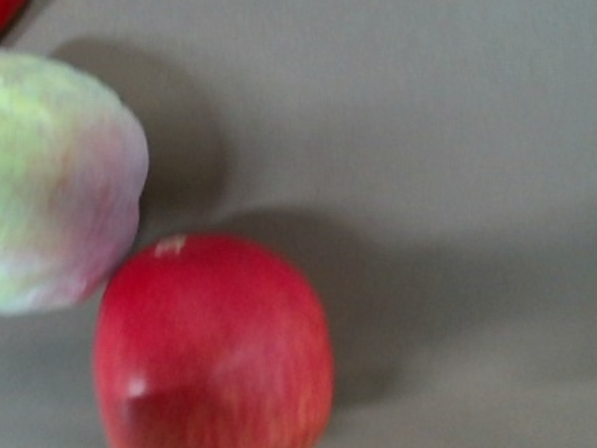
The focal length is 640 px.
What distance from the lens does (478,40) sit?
0.188 m

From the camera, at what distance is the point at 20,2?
200mm

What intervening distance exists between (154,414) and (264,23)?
0.119 m

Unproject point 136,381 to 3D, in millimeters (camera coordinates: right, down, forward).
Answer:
(-43, 42, 164)

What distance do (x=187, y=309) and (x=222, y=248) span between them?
0.076 feet

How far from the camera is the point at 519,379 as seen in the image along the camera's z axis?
0.704ft

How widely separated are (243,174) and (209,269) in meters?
0.048

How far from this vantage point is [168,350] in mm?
163

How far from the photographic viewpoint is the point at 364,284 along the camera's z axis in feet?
0.701

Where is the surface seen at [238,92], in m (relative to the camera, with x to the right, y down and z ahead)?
(-0.019, -0.042, 0.203)

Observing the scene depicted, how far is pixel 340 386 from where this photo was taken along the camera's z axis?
0.225 metres

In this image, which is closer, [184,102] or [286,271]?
[286,271]

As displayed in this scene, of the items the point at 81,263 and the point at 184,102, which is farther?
the point at 184,102

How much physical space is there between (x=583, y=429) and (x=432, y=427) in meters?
0.047

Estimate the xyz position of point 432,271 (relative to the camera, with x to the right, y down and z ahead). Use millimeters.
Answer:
(42, 15, 209)

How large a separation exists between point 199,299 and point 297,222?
0.183ft

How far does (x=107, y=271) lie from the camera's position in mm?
189

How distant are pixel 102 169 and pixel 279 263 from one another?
0.188ft

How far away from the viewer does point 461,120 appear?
195mm

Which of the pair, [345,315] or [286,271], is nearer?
[286,271]

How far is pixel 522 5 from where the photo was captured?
184 millimetres
